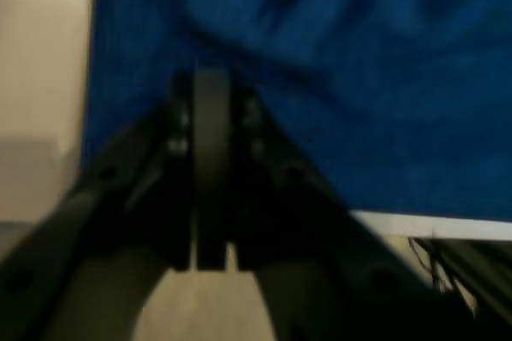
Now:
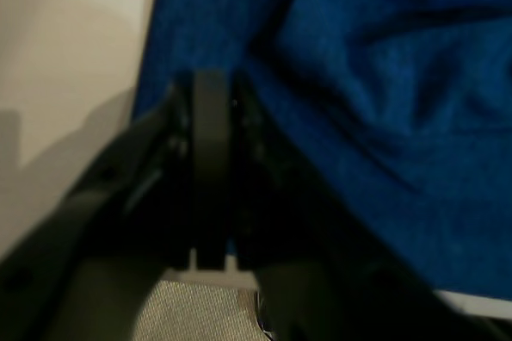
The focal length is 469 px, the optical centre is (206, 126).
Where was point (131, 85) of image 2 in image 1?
[88, 64]
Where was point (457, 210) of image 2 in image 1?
[405, 136]
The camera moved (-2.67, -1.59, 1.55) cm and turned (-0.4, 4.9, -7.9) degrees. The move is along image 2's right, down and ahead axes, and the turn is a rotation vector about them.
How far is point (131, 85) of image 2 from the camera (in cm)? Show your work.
Match in image 1: (88, 64)
Lens distortion: small
Corrected for the turn = (88, 64) rotated by (0.4, -4.9, 7.9) degrees = (55, 40)
Disparity in x = 55 − 131 = -76 px
Pixels from centre = 55 − 206 = -151 px
Depth = (focal length × move right − pixels from centre × move ahead) ÷ disparity = (469 × (-2.67) − (-151) × 1.55) ÷ (-76) = (-1252.23 − (-234.05)) ÷ (-76) = -1018.18 ÷ (-76) = 13.4 cm
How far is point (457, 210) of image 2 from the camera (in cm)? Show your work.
Match in image 1: (405, 136)
Lens distortion: small
Corrected for the turn = (405, 136) rotated by (0.4, -4.9, 7.9) degrees = (356, 156)
Disparity in x = 356 − 457 = -101 px
Pixels from centre = 356 − 206 = 150 px
Depth = (focal length × move right − pixels from centre × move ahead) ÷ disparity = (469 × (-2.67) − 150 × 1.55) ÷ (-101) = (-1252.23 − 232.5) ÷ (-101) = -1484.73 ÷ (-101) = 14.7 cm
